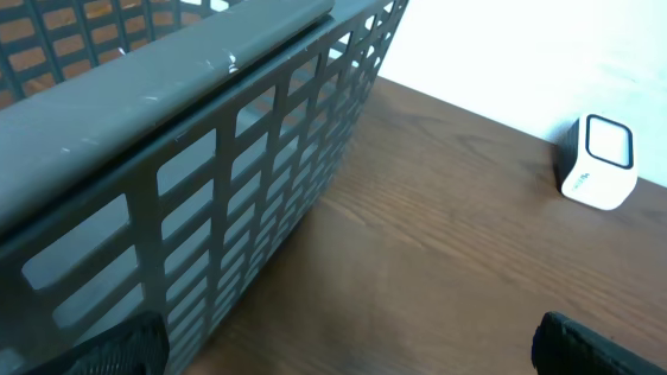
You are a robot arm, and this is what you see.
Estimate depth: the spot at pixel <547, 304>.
Depth: 401mm.

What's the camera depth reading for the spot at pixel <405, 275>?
About 387mm.

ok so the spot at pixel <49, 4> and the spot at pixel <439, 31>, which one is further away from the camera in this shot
The spot at pixel <439, 31> is further away.

